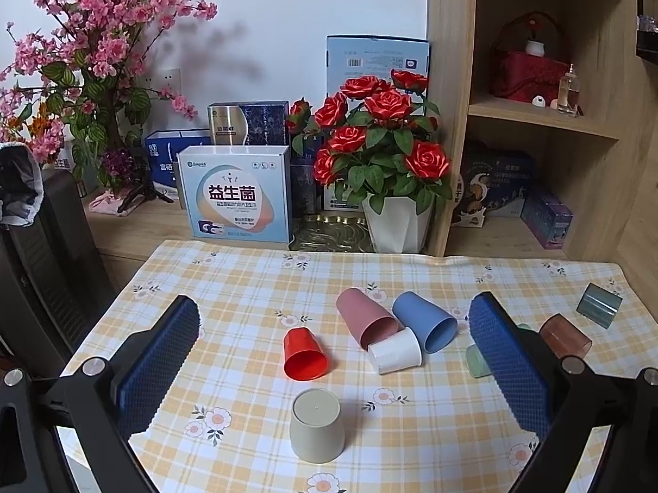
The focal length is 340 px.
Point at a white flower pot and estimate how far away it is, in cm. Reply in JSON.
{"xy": [399, 229], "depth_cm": 70.7}
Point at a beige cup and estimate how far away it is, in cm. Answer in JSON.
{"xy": [317, 436], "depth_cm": 29.5}
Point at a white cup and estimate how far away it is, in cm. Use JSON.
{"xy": [399, 352], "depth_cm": 44.4}
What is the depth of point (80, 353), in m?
0.426
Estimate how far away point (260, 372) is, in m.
0.458
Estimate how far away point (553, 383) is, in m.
0.061
